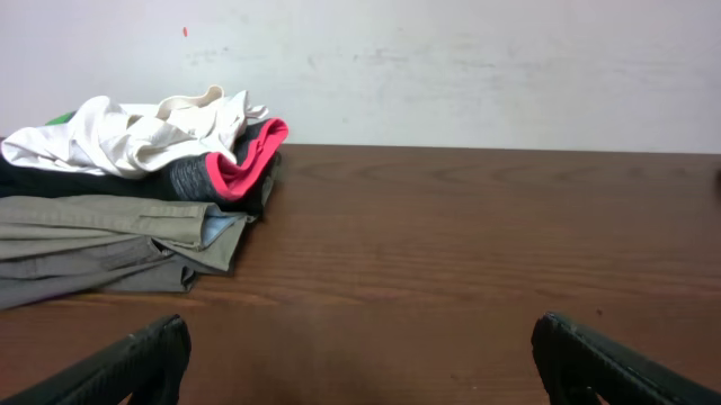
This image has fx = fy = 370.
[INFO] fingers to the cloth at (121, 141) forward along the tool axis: 24 centimeters
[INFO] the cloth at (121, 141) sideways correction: Left by 22 centimeters
